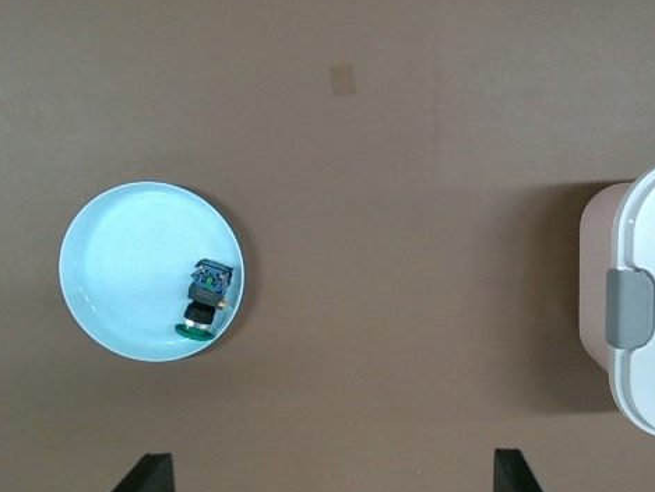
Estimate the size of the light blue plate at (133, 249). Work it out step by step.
True span ≈ 18.4 cm
Edge pixels: (59, 271), (243, 271)
Span in pixels = 243 − 59 = 184 px
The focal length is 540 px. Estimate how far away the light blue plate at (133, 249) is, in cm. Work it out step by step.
Depth = focal length × true span / span in pixels = 540 × 18.4 / 184 = 54.0 cm
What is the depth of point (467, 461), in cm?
60.7
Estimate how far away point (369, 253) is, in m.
0.569
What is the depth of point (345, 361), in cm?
58.5
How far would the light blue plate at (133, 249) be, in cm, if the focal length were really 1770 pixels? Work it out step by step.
Depth = focal length × true span / span in pixels = 1770 × 18.4 / 184 = 177.0 cm
